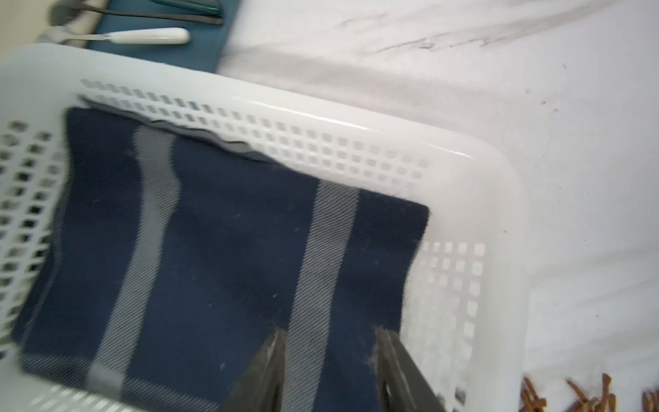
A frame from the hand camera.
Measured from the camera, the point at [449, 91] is 10 inches away.
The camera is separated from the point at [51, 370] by 8 inches.
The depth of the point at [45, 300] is 9 inches.
